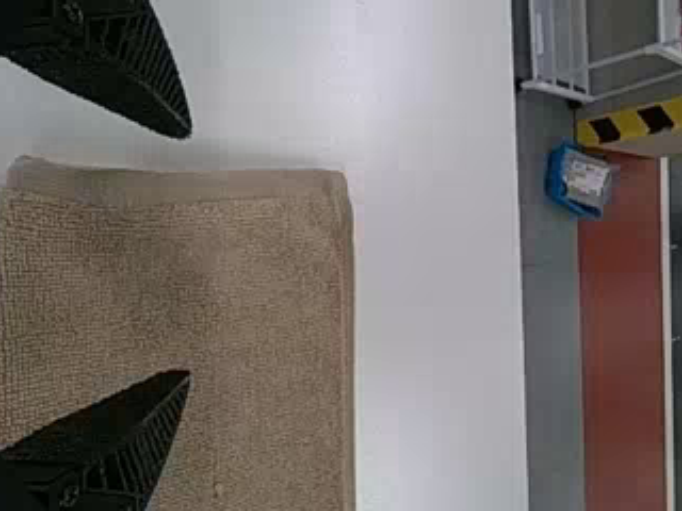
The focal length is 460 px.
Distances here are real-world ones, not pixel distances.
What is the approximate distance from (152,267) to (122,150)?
5.6 cm

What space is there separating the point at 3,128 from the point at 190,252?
0.088m

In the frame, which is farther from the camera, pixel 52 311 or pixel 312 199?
pixel 312 199

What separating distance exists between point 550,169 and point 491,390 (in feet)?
5.337

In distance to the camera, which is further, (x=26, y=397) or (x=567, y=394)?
(x=567, y=394)

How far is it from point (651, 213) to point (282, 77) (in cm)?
263.8

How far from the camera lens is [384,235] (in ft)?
0.973

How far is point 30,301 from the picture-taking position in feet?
0.624

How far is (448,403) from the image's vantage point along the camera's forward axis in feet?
1.067

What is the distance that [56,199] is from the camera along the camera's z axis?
193 millimetres

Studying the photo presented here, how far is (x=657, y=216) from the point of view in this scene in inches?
92.38

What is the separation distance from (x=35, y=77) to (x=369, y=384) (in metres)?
0.231

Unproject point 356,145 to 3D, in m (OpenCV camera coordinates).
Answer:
(0.011, -0.068, 0.286)

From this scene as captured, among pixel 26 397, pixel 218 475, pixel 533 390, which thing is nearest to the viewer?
pixel 26 397

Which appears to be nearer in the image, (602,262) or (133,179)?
(133,179)

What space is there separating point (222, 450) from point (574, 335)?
1969mm

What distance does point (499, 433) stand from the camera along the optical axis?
35.6 centimetres

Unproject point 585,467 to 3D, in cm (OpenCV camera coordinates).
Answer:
(107.1, 93.0, 194.1)

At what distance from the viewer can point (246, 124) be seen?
249 mm

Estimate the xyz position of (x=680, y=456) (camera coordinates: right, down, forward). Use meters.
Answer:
(1.981, 1.175, 2.533)

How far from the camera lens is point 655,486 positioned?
2343 millimetres

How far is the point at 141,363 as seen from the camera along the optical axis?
8.55 inches

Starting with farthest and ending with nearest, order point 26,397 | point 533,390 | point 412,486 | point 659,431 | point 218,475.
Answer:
point 659,431 > point 533,390 > point 412,486 > point 218,475 > point 26,397
